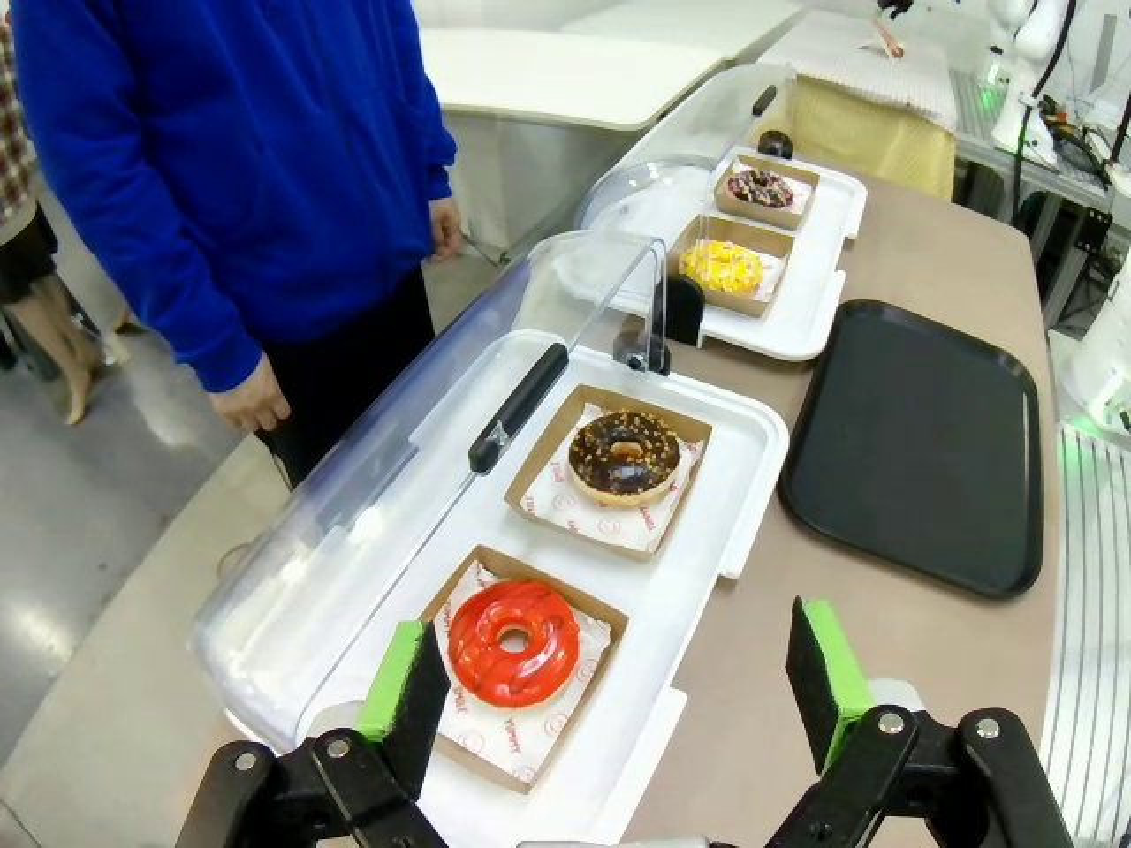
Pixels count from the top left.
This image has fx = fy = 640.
Operator: Pushing a blind up over this picture from the bottom, which disappears first: the red donut near <508, 679> or the chocolate donut near <626, 451>?
Robot: the red donut
Operator: Would you be wrong to say the black tray near <912, 467> is in neither the centre nor the right of the picture?
Robot: yes
